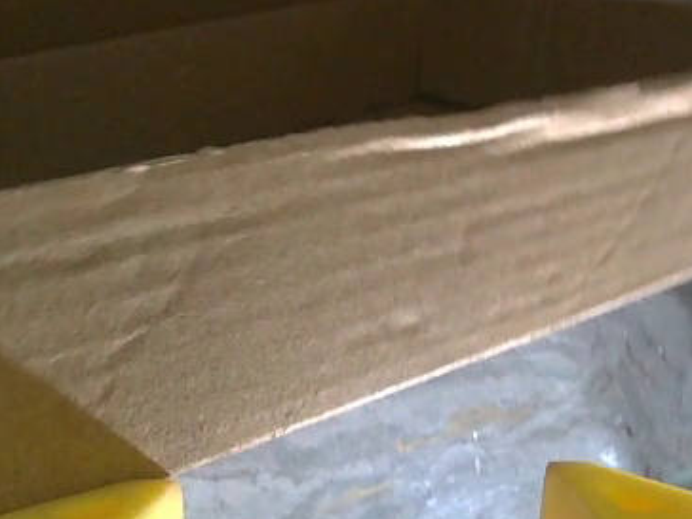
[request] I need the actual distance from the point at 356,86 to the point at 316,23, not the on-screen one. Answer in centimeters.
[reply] ~2.4 centimeters.
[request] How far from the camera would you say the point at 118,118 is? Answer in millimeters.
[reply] ~205 millimeters.
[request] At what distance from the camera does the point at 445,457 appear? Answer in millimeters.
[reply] ~327 millimeters.
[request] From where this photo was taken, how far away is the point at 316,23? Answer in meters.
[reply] ~0.226 meters.
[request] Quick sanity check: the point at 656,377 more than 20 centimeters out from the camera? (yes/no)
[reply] Yes.
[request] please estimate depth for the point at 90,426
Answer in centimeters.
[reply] ~7.7 centimeters.
